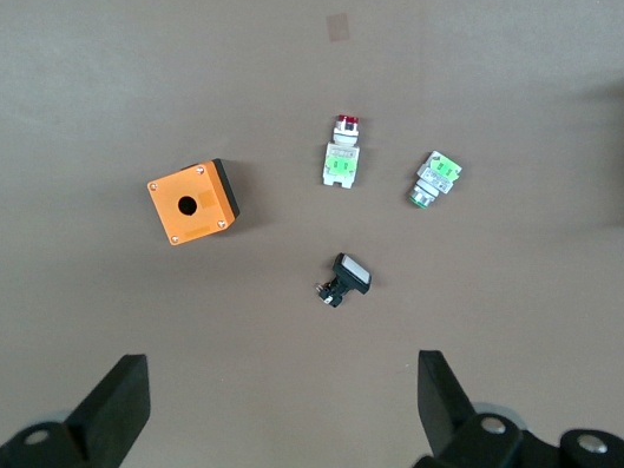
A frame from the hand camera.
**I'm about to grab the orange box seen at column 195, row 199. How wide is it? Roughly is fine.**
8 centimetres.

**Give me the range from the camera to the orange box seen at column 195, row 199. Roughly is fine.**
51 centimetres.

